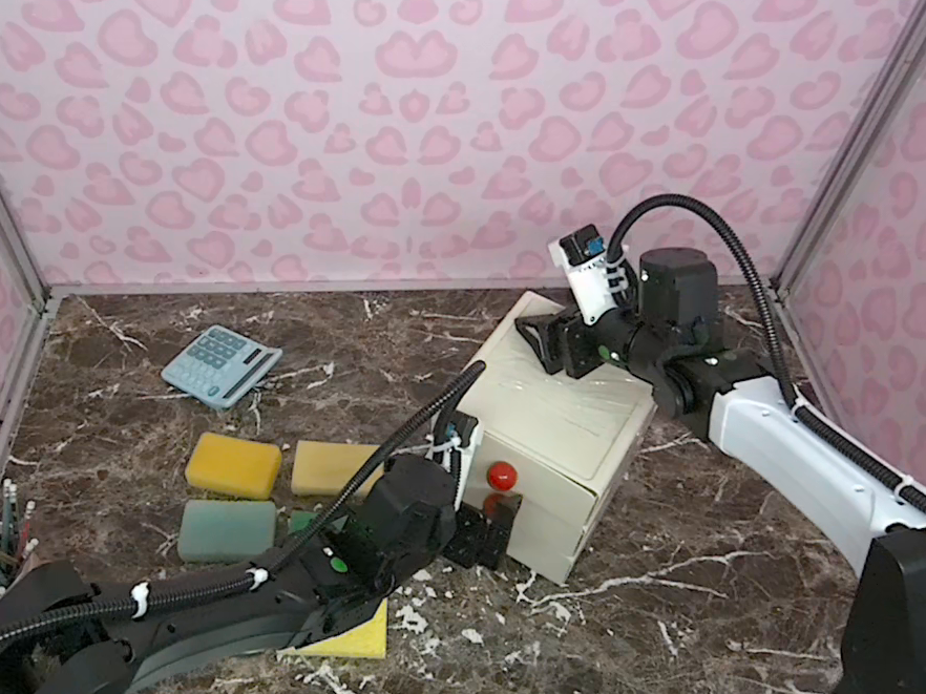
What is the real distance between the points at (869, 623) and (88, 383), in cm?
96.6
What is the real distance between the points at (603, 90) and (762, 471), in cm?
61.0
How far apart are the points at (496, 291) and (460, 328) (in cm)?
9.2
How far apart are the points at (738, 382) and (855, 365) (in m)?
0.633
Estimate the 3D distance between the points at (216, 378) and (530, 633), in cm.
53.1
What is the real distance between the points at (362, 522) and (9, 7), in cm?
74.4
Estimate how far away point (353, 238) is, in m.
1.212
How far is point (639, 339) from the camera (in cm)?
74.7
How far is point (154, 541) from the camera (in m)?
0.966
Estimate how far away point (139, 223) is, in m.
1.186
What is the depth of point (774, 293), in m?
1.253
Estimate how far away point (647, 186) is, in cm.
114.3
